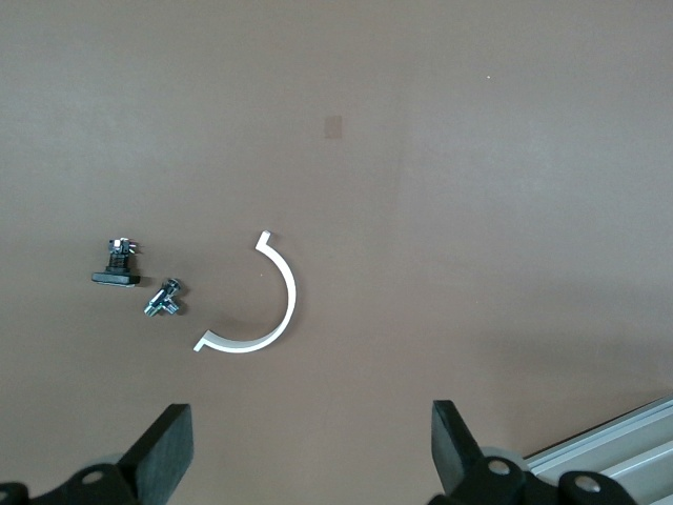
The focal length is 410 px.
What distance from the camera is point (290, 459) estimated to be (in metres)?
0.613

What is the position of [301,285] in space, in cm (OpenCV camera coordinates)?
(-5.4, 4.0, 57.4)

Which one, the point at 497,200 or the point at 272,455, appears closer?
the point at 497,200

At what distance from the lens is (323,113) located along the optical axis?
539 millimetres

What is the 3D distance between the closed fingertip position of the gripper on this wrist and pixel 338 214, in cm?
41.3

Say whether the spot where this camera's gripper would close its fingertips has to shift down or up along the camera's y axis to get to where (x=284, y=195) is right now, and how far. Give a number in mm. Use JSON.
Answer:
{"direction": "up", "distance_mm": 146}

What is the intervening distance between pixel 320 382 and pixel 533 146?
17.45 inches

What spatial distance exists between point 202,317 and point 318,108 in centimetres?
33.0

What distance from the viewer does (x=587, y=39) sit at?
1.724 ft

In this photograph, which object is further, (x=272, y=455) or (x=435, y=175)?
(x=272, y=455)

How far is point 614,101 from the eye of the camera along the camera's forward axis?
0.537 meters

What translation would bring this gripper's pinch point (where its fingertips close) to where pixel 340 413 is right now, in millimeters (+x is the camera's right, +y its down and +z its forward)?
(11, 170, 438)

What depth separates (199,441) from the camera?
0.608 meters

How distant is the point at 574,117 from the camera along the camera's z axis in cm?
54.0

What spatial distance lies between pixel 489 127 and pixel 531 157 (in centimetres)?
7.0

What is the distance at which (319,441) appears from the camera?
1.997ft

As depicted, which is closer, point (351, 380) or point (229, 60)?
point (229, 60)

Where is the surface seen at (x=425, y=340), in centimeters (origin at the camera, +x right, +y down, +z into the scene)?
(12.3, 12.0, 58.6)

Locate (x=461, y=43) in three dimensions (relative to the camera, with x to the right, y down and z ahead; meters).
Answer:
(0.158, -0.277, 0.526)

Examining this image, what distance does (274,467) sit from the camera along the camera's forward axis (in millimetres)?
615

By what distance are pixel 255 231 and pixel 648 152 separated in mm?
545

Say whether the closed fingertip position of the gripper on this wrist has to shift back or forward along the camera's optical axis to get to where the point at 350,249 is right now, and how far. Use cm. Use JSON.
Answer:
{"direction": "forward", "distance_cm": 40.2}

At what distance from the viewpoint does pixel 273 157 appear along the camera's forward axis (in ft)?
1.796

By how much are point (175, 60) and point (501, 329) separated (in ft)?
1.894

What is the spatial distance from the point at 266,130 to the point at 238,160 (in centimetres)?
5.5
